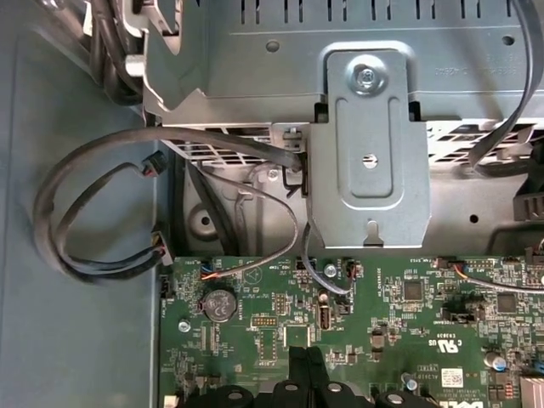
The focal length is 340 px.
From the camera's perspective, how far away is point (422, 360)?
0.209m

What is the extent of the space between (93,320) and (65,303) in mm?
22

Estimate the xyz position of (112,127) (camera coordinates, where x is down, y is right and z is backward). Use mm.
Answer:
(-39, -78, -163)

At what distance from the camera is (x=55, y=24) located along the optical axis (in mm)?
123

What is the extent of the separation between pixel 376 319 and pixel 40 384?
0.176 m

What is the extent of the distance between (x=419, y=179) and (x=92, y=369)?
0.528 ft

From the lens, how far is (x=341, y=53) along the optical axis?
141 millimetres

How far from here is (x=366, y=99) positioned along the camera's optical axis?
13.8 centimetres

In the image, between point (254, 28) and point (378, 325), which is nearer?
point (254, 28)

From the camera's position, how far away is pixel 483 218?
0.228 m

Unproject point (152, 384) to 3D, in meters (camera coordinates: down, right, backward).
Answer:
(0.110, -0.074, -0.207)

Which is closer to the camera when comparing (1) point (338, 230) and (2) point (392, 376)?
(1) point (338, 230)

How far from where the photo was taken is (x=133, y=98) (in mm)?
163

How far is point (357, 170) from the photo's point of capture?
0.137 meters

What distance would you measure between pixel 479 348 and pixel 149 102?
236mm

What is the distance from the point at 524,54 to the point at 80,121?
18.6 cm

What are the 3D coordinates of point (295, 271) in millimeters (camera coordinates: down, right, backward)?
(41, 15, -216)

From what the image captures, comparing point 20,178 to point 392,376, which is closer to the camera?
point 20,178

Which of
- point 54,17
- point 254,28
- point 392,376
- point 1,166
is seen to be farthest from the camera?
point 392,376

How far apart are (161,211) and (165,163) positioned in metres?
0.043

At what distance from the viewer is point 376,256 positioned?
215mm

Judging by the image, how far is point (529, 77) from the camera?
11.5 centimetres

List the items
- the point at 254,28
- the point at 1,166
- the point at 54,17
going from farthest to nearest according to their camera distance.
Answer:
the point at 254,28
the point at 54,17
the point at 1,166
